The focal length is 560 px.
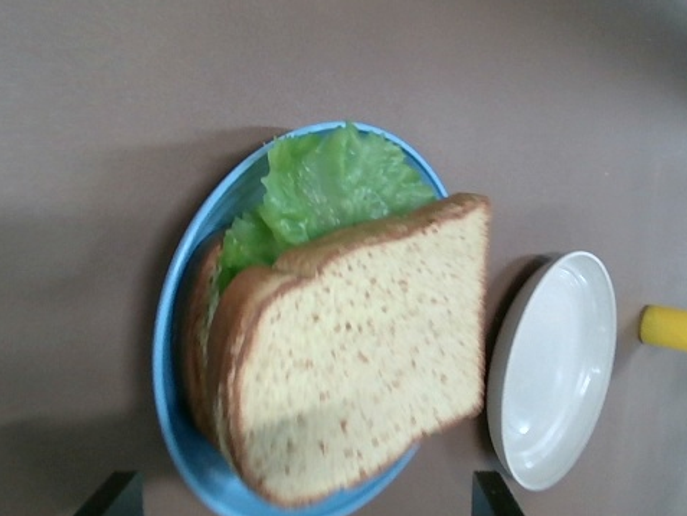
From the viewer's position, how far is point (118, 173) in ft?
0.725

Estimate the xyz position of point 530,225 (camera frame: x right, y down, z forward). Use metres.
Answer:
(0.152, -0.026, 0.454)

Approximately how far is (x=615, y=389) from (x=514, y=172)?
35.6 centimetres

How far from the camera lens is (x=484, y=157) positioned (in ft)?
1.297

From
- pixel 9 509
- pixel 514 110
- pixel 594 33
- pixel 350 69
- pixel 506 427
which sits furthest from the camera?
pixel 594 33

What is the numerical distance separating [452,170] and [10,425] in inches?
11.19

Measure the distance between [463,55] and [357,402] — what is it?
0.787ft

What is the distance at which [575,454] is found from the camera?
1.677 ft

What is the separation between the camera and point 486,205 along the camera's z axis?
27.6 centimetres

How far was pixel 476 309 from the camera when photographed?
0.280 meters

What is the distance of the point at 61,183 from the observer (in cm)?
20.7

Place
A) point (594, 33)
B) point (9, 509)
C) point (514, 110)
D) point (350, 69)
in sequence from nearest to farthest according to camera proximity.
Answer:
point (9, 509) < point (350, 69) < point (514, 110) < point (594, 33)

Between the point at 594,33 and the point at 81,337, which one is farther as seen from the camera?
the point at 594,33

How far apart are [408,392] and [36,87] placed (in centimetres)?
19.6

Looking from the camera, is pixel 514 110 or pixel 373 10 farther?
pixel 514 110

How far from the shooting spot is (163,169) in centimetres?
23.4

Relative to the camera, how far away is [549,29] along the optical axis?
43.7cm

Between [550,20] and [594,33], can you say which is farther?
[594,33]

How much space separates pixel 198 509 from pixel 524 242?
31.4 centimetres

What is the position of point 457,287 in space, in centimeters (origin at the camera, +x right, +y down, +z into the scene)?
(5.5, 1.4, 27.0)

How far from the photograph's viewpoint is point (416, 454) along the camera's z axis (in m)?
0.383

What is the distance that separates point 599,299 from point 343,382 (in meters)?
0.368

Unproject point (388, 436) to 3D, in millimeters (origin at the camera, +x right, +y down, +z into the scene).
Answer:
(21, 83, 256)
